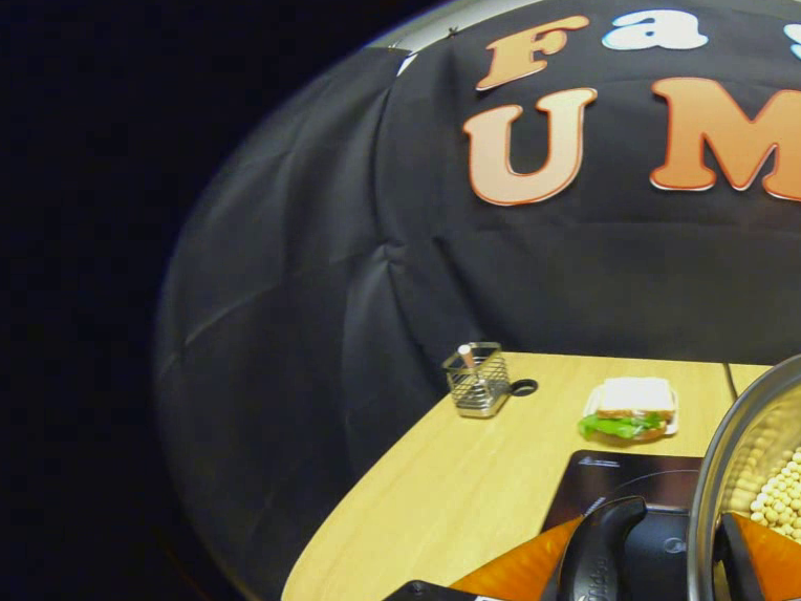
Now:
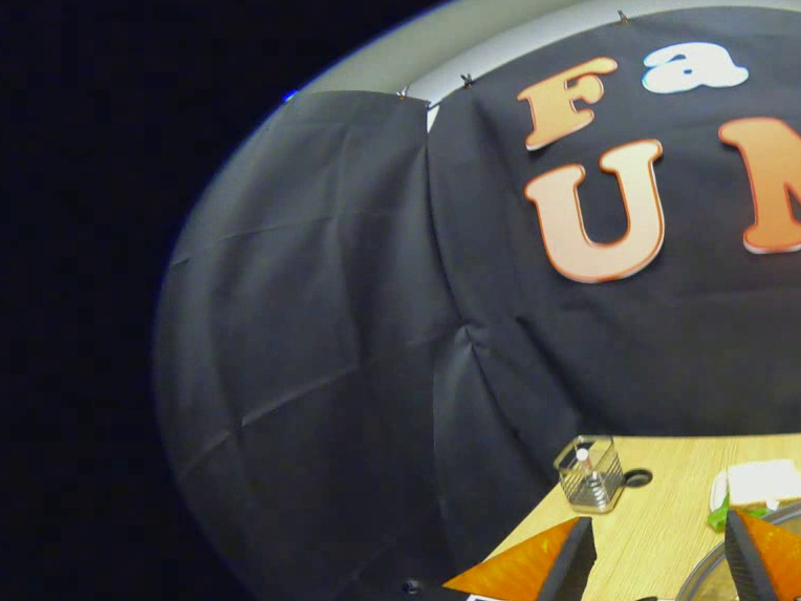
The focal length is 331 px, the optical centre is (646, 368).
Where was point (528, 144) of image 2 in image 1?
[479, 86]
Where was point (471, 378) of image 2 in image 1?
[383, 293]
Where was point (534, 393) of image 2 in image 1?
[438, 314]
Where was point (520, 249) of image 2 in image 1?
[449, 177]
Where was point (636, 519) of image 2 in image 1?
[516, 424]
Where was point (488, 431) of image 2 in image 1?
[391, 350]
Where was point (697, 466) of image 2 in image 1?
[581, 379]
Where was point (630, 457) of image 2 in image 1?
[520, 369]
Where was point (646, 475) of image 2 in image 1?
[532, 386]
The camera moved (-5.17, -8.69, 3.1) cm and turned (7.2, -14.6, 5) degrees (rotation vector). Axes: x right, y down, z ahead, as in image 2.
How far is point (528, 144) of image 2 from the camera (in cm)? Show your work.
Match in image 1: (479, 86)
Lens distortion: too large to triangulate
Depth by eye ≈ 54.4 cm
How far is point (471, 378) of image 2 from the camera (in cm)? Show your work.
Match in image 1: (383, 293)
Lens distortion: too large to triangulate
Depth by eye ≈ 68.7 cm
